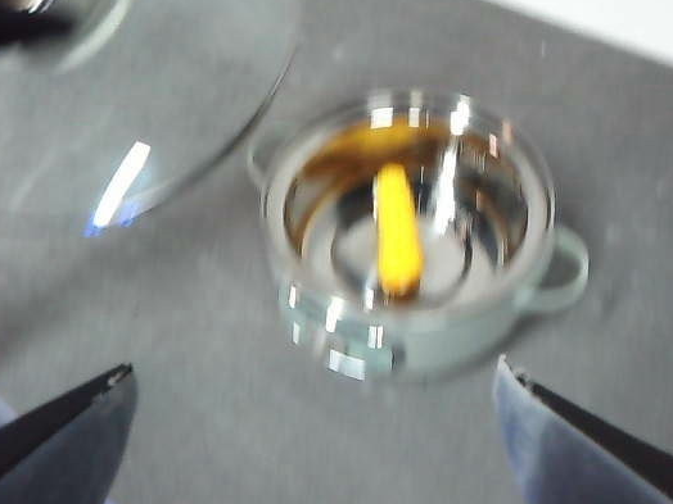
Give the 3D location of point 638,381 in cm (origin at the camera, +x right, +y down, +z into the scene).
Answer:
(26.9, 11.6, 52.0)

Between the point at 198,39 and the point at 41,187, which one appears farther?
the point at 198,39

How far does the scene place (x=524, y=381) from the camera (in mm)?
123

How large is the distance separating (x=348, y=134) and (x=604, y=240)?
0.28m

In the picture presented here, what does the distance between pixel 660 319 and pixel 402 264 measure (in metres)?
0.25

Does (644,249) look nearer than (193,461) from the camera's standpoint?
No

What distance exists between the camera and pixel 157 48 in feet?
2.66

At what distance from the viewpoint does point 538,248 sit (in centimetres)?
44.0

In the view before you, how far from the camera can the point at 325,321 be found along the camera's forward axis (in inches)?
17.83

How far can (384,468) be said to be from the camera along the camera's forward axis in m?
0.50

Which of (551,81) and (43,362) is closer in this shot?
(43,362)

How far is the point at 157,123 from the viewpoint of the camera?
0.73 metres

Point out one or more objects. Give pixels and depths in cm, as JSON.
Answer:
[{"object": "lid", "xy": [111, 101], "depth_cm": 75.9}, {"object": "pot", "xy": [418, 271], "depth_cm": 52.8}, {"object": "corn", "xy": [397, 228], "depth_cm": 54.0}]

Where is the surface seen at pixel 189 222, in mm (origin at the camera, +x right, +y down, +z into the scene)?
(-165, -33, 648)

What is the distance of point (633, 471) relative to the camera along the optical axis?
3.42 inches

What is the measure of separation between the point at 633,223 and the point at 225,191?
440 millimetres

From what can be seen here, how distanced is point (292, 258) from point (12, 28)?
0.804ft

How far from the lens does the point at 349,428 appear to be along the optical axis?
51.6 centimetres
